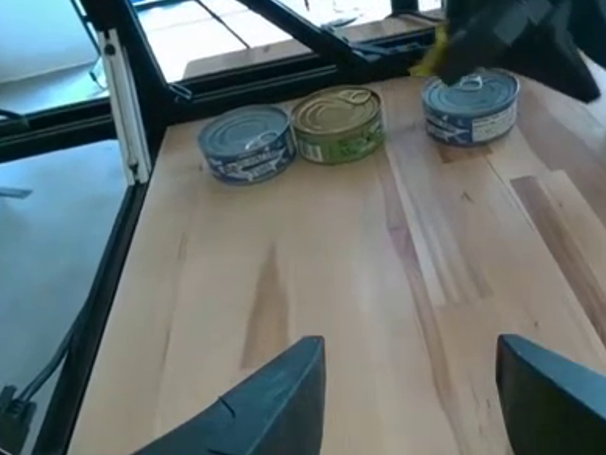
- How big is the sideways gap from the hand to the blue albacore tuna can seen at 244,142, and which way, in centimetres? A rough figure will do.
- Left: 12 cm.
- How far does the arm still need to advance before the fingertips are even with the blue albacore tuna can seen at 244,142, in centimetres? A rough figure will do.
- Approx. 36 cm.
